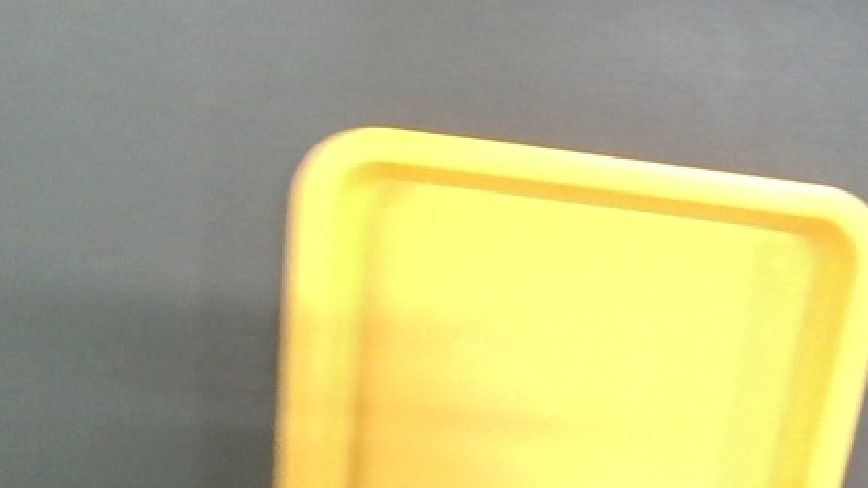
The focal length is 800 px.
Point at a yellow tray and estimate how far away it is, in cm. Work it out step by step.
Position in the image: (555, 355)
Endpoints: (280, 384), (849, 439)
Size in pixels = √((849 - 280)² + (439 - 384)²) = 572 px
Actual size ≈ 26.7 cm
Depth = focal length × actual size / size in pixels = 800 × 26.7 / 572 = 37.3 cm
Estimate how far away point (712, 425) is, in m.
0.400
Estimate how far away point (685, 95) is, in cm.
36.5
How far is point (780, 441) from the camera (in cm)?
40.0
